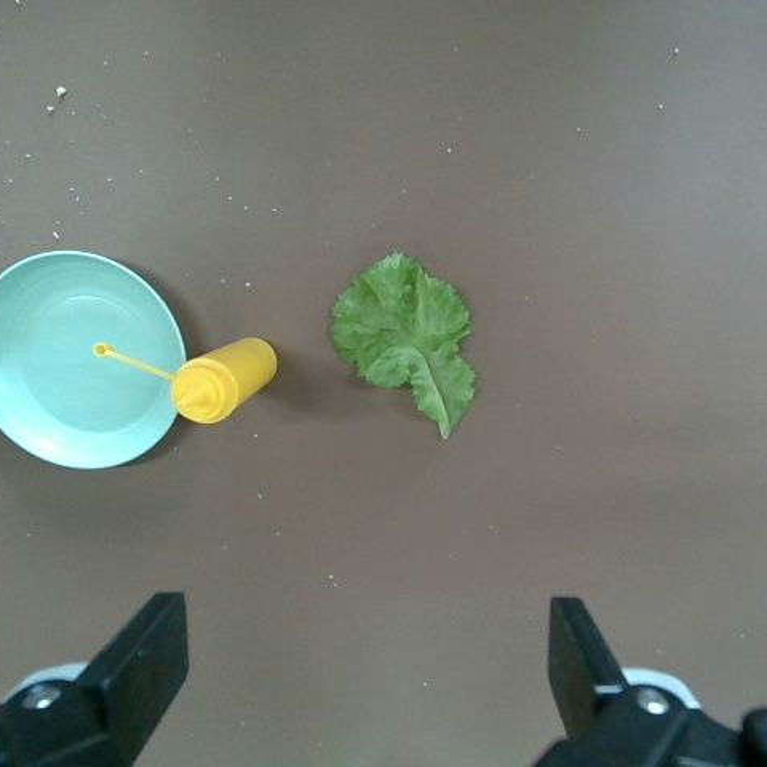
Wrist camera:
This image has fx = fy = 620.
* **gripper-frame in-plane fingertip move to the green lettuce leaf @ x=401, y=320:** 3 millimeters to the right, 73 millimeters up
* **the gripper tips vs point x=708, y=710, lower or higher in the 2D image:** Higher
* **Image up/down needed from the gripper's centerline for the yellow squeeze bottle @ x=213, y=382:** Up
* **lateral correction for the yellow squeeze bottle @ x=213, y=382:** Left
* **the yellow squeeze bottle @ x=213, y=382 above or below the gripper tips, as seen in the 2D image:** Above
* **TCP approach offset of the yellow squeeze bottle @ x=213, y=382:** 270 millimeters
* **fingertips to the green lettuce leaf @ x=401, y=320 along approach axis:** 404 millimeters
